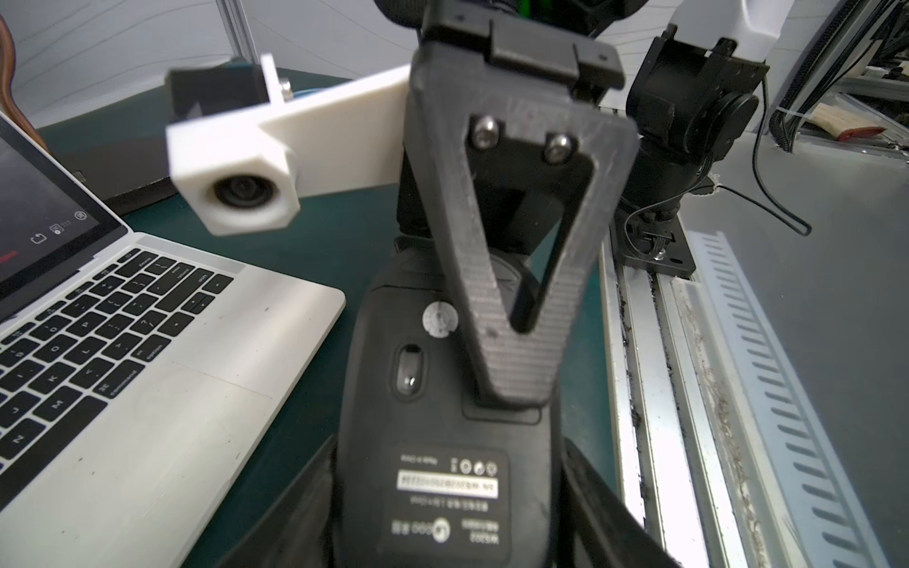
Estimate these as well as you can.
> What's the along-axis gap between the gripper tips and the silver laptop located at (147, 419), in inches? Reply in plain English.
In the pointing direction, the distance still to close between the jaws and the silver laptop located at (147, 419) is 2.5 in.
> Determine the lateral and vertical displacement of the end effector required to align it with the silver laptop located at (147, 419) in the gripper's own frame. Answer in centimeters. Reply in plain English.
Aligning the claw with the silver laptop located at (147, 419) in the end effector's frame takes 17.0 cm to the left and 6.0 cm down.
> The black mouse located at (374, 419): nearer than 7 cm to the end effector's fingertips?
Yes.
